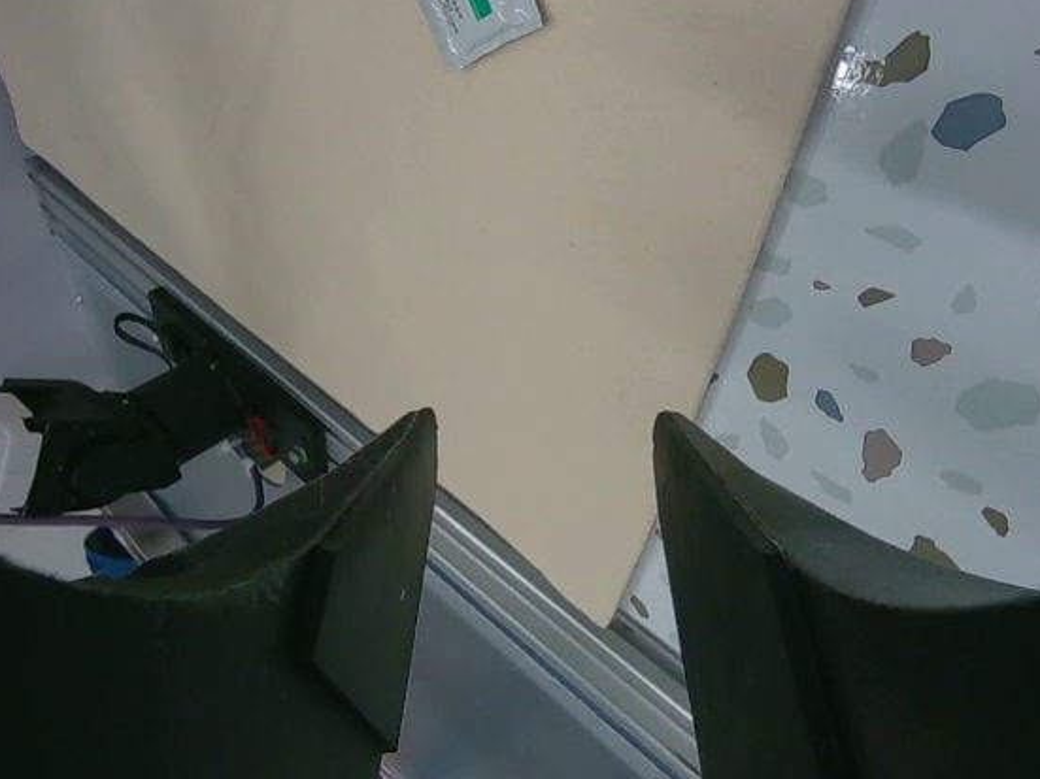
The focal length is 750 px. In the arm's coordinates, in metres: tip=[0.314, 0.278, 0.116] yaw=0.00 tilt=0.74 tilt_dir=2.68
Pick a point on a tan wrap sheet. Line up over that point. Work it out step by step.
Tan wrap sheet: pixel (512, 242)
Going straight down, the gripper lands at: (772, 250)
Gap right in the image ≈ -0.101 m
Gap up in the image ≈ -0.027 m
Image right, in the arm's axes = (cos(yaw), sin(yaw)) = (cos(0.00), sin(0.00)) = (1.000, 0.000)
Image up, in the arm's axes = (-sin(yaw), cos(yaw)) = (0.000, 1.000)
Move = gap right × image right + gap up × image up = -0.101 × (1.000, 0.000) + (-0.027) × (0.000, 1.000) = (-0.101, -0.027) m
New position = tip + move = (0.314, 0.278) + (-0.101, -0.027) = (0.213, 0.251) m
Length of the move = √((-0.101)² + (-0.027)²) = 0.105 m
Lined up to begin with (within 0.02 m)? 0.105 ≥ 0.02, so no
